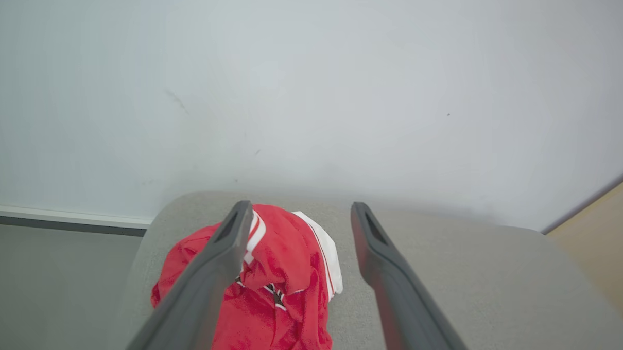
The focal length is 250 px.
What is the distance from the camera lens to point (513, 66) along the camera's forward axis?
1.380 feet

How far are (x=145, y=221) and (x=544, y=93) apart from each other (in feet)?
2.86

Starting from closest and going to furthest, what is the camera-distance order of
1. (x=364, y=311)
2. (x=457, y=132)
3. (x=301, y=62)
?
(x=364, y=311)
(x=301, y=62)
(x=457, y=132)

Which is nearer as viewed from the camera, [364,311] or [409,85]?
[364,311]

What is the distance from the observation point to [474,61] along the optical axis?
1.356 ft

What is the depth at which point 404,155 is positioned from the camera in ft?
1.72

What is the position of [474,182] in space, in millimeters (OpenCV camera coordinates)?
(371, 17, 582)

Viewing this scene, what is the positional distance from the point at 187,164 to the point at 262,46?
272 millimetres

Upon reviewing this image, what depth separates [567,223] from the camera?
2.296 feet

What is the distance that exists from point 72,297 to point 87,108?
439 mm

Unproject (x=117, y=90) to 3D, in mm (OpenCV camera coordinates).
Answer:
(-314, -137, 402)

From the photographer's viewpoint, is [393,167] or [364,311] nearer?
[364,311]

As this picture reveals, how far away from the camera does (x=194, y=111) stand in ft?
1.43

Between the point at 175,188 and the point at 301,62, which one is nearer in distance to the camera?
the point at 301,62

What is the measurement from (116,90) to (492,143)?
69.2cm

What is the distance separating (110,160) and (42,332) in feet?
1.28

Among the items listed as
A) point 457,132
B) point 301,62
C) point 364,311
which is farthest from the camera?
point 457,132

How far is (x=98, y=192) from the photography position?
1.733 ft

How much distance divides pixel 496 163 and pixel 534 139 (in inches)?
3.14

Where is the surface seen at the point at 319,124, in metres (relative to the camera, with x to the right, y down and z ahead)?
(0.014, -0.092, 0.470)

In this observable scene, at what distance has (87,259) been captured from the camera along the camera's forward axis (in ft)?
1.95

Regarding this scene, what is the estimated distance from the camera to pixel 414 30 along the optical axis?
382mm

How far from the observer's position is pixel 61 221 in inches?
22.43
